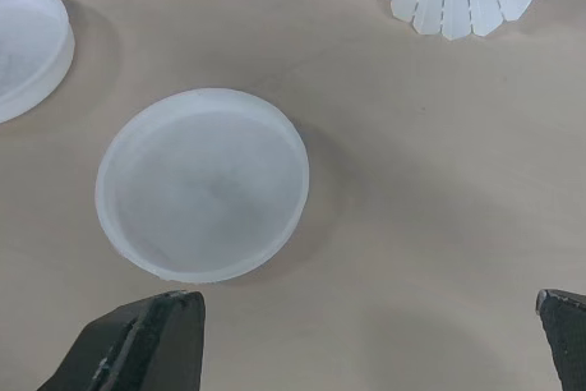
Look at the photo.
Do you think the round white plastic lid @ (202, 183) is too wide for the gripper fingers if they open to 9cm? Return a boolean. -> False
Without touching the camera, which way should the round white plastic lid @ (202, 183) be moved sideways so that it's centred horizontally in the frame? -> Right.
